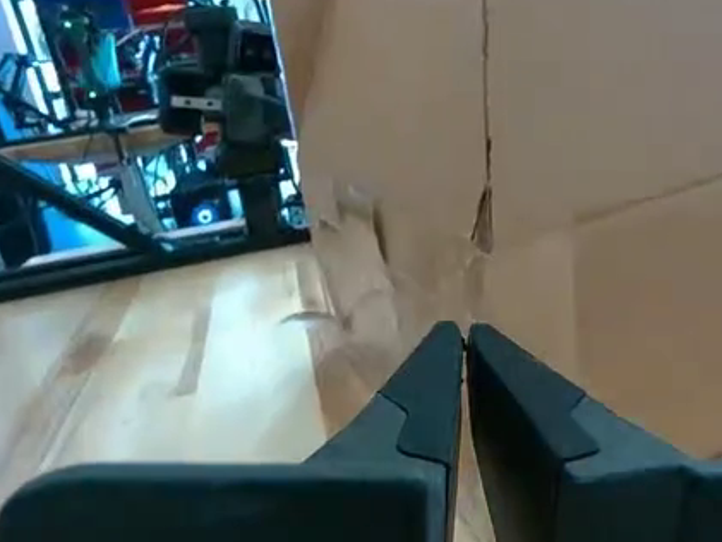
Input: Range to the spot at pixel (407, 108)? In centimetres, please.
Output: 21.5
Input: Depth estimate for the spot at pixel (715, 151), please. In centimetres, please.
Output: 20.3
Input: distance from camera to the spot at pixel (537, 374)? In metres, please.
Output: 0.079
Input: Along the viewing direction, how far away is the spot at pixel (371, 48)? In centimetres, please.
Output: 23.4
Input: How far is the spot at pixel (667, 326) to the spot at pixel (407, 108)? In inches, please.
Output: 5.6
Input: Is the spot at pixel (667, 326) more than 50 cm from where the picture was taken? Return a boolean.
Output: False
